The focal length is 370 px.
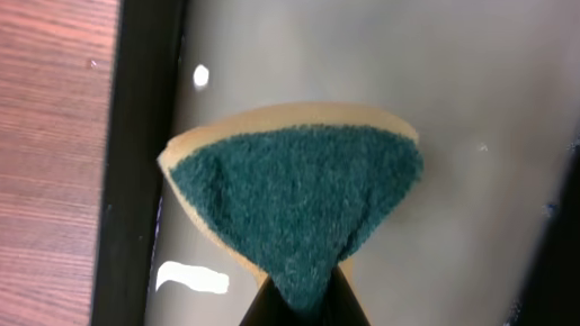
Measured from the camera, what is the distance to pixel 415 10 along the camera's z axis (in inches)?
5.61

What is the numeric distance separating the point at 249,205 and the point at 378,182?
0.097 feet

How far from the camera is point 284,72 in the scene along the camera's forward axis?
0.152 m

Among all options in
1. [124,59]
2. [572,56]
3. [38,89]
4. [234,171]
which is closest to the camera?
[234,171]

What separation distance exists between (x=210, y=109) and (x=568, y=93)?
0.150m

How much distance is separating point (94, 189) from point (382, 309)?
5.81 inches

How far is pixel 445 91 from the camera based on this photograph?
0.149 m

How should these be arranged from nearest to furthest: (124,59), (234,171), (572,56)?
(234,171) < (124,59) < (572,56)

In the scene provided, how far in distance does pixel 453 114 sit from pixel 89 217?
173 millimetres

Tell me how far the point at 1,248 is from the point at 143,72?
0.422 feet

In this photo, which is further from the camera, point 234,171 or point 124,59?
point 124,59

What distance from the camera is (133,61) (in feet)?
0.406

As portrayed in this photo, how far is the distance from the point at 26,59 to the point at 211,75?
0.272 ft

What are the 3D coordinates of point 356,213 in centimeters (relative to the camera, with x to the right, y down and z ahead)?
(1.5, 1.1, 8.0)

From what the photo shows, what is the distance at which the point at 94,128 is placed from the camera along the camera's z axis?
0.168m

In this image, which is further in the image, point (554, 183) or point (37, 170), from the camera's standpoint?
point (37, 170)

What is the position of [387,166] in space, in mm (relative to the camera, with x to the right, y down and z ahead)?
(23, 1, 85)

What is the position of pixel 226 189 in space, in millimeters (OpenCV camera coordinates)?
(-14, 6, 81)

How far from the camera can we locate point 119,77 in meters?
0.120

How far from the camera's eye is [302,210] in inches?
3.13

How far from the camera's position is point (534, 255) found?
0.161 metres

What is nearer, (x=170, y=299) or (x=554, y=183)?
(x=554, y=183)

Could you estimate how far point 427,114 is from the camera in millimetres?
152
